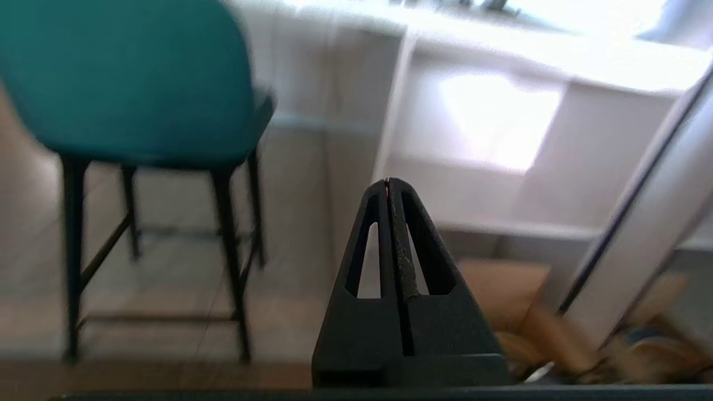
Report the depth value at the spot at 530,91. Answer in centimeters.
Roughly 100.2 cm
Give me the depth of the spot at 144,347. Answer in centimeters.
Roughly 91.6 cm
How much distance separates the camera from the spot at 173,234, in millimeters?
Roughly 1301 mm
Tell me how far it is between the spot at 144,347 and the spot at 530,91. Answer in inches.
Roughly 49.0 in
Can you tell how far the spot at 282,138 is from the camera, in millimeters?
Roughly 2302 mm
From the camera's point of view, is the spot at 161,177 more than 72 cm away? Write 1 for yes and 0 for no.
1
